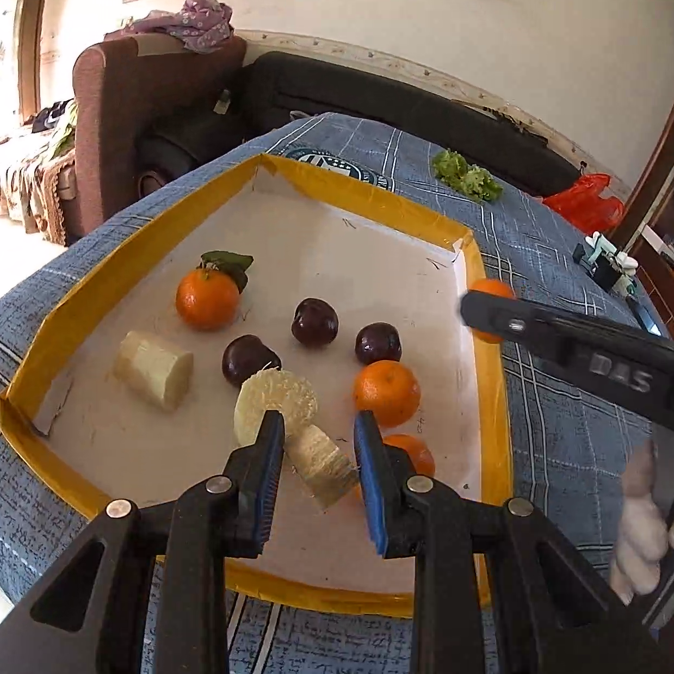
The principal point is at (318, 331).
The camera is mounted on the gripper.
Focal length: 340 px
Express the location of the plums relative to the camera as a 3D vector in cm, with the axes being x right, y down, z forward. (-0.3, -0.6, 18.8)
